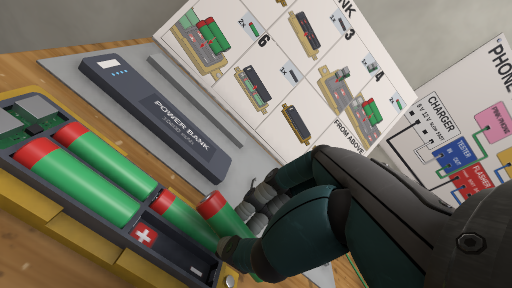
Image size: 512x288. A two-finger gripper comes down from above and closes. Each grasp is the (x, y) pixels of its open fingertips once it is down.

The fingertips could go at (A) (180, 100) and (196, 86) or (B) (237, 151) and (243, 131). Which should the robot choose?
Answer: A

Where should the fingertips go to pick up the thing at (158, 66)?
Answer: [[195, 115], [213, 101]]

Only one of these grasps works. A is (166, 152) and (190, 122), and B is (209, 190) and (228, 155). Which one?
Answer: A

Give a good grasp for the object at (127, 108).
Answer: [[124, 130], [173, 99]]

